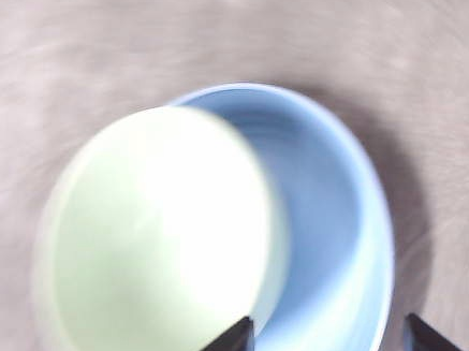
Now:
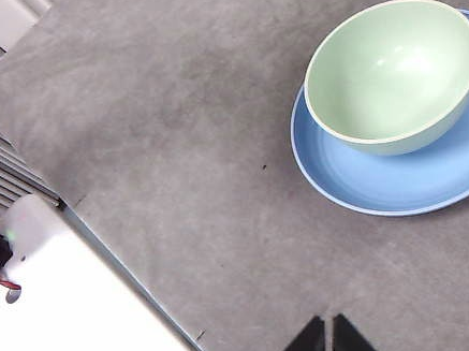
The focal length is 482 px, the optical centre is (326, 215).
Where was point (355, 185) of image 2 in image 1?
out of view
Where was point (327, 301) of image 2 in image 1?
out of view
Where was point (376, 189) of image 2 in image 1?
out of view
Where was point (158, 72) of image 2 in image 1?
out of view
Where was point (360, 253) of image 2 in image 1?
out of view
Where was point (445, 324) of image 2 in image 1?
out of view
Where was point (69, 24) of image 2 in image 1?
out of view
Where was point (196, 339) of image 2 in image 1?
out of view
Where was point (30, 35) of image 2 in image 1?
out of view
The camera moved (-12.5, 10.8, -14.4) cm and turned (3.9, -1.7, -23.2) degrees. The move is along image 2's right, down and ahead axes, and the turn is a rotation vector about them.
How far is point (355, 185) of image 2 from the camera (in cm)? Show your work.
In image 1: out of view, so can't triangulate
Depth by eye ≈ 39.7 cm
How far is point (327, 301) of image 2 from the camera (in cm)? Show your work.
In image 1: out of view, so can't triangulate
Depth by eye ≈ 37.0 cm
